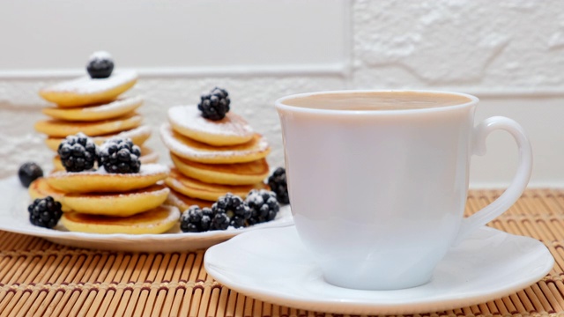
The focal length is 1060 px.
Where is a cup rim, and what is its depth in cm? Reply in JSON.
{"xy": [373, 112], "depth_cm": 45.0}
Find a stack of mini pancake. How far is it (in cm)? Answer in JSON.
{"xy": [110, 201], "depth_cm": 56.5}
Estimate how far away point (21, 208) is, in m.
0.640
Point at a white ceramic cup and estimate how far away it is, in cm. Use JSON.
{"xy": [387, 186], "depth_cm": 45.8}
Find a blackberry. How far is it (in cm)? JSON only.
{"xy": [120, 156], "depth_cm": 56.8}
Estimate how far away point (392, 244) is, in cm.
46.7
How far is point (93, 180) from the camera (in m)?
0.565
